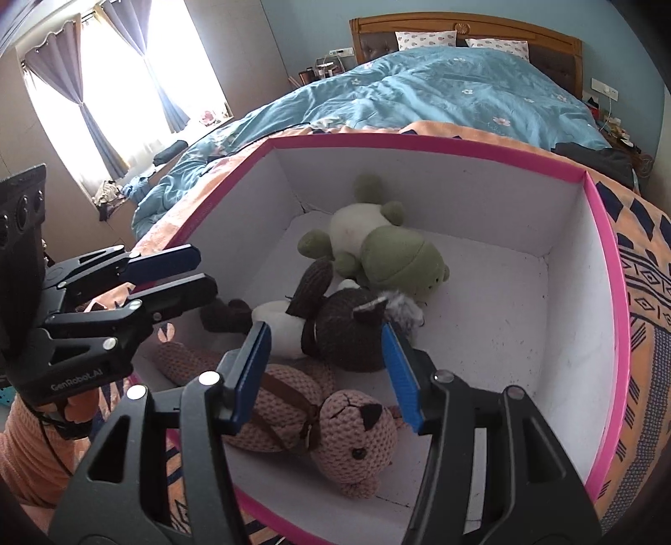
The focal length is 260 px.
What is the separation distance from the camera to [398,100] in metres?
0.764

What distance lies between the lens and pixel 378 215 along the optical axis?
198 mm

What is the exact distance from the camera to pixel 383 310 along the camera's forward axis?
133 mm

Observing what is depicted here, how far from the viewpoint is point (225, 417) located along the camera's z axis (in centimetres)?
6.3

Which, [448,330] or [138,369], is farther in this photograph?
[448,330]

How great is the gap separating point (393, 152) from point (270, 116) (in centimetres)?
97.3

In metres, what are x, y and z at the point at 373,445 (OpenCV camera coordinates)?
(0.025, 0.093, 0.106)

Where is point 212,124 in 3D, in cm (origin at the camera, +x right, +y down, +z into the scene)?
(-105.5, -130.1, 200.6)

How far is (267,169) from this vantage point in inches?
9.61

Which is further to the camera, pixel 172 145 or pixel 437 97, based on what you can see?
pixel 172 145

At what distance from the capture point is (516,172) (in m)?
0.139

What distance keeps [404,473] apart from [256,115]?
1.234m

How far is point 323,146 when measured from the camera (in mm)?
214

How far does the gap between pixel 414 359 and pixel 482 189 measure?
0.500 ft

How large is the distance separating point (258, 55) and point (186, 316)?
266.1 cm

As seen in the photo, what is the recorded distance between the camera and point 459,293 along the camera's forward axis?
191 millimetres

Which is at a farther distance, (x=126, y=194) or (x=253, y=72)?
(x=253, y=72)
